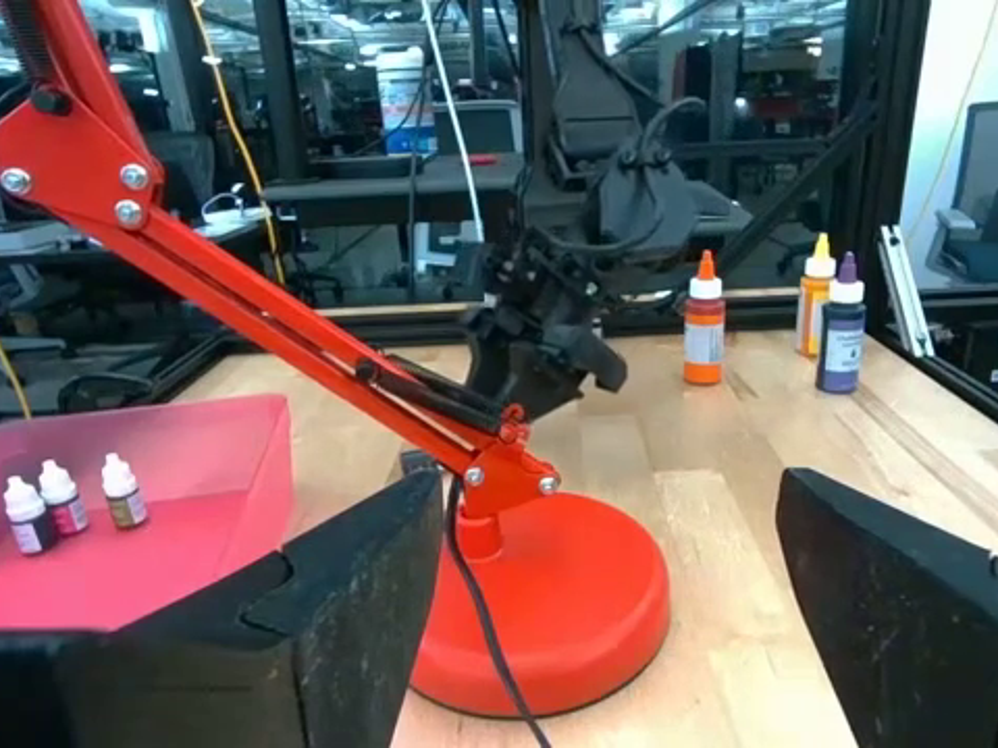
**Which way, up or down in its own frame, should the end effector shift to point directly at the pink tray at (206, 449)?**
down

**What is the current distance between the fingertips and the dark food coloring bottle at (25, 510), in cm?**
44.1 centimeters

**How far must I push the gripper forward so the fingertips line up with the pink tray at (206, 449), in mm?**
322 millimeters

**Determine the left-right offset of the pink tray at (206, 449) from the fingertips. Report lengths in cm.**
25.3 centimeters left

